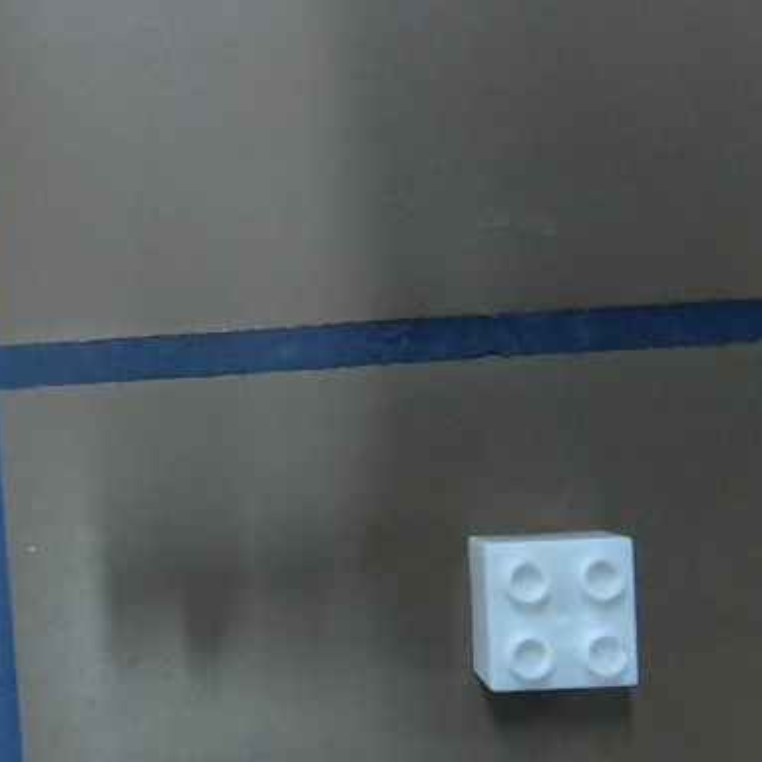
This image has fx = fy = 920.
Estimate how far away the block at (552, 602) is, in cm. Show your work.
Physical size ≈ 3.3 cm
Edges: (549, 536), (557, 689)
Size in pixels = √((557 - 549)² + (689 - 536)²) = 153 px
Depth = focal length × physical size / size in pixels = 920 × 3.3 / 153 = 19.8 cm
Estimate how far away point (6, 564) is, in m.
0.217
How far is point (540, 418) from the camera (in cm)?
21.8
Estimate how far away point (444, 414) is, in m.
0.218
